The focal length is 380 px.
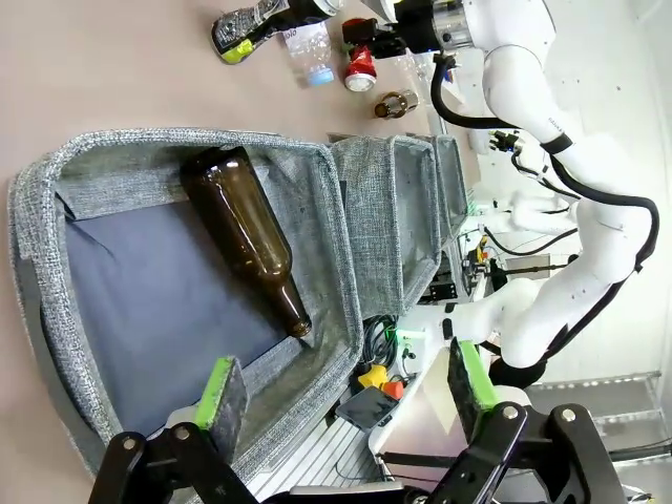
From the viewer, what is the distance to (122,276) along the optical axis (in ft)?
0.759

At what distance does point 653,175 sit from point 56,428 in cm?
365.0

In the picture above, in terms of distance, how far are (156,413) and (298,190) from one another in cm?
25.1

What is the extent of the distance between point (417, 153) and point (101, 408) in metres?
0.628

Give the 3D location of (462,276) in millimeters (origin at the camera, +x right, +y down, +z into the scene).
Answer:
(674, 101, 1968)

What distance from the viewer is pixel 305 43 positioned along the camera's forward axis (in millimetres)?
427

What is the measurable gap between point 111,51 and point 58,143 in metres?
0.089

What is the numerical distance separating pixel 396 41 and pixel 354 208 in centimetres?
31.2

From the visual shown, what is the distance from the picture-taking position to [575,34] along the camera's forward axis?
7.579ft

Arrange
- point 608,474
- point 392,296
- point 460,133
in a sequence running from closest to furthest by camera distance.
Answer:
point 608,474 < point 392,296 < point 460,133

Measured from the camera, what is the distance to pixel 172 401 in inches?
10.08

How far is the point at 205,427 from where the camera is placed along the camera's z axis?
0.316 ft

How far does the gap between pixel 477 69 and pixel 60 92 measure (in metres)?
3.402

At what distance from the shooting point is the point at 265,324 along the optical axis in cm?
36.2

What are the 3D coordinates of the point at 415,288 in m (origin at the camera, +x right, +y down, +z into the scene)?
(0.116, 0.045, 0.554)

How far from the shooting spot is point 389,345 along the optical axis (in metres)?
0.936

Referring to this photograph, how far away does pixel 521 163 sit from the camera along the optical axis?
1753mm

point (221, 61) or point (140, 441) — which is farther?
point (221, 61)

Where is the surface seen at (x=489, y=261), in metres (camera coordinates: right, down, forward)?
(0.951, 0.025, 2.241)

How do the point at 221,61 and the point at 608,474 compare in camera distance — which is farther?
the point at 221,61

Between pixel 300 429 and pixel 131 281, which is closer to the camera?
pixel 131 281

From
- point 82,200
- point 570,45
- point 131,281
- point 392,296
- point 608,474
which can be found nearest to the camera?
point 608,474

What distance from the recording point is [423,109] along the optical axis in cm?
100.8
